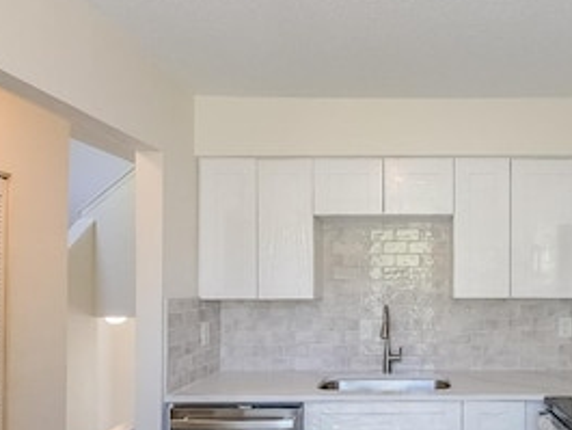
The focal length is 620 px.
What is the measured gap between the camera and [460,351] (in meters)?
3.43

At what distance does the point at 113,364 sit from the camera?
5.82 meters

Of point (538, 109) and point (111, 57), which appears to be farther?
point (538, 109)

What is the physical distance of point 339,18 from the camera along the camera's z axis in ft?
7.86

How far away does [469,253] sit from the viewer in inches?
127

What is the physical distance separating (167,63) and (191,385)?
5.04 ft

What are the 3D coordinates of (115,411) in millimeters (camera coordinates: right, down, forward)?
(-1440, 1743, 5699)

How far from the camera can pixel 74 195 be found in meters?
5.83

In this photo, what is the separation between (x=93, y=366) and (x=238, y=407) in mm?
3018

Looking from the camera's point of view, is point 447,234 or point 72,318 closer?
point 447,234

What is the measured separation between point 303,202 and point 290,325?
0.74m

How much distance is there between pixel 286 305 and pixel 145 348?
3.00ft

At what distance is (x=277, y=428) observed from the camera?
9.47ft

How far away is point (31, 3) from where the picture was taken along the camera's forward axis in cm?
219

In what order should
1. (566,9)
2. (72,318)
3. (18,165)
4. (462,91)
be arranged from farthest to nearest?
(72,318), (18,165), (462,91), (566,9)

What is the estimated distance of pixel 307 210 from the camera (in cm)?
340

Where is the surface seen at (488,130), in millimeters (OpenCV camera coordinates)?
(1091, -451, 3238)

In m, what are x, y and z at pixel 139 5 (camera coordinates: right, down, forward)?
(-0.48, -0.73, 2.47)

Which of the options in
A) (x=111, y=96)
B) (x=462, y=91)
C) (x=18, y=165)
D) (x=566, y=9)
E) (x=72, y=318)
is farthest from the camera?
(x=72, y=318)

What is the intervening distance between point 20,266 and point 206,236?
40.2 inches

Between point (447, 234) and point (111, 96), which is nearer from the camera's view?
point (111, 96)

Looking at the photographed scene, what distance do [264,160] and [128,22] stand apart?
106 centimetres

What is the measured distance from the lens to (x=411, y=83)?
3.07 metres
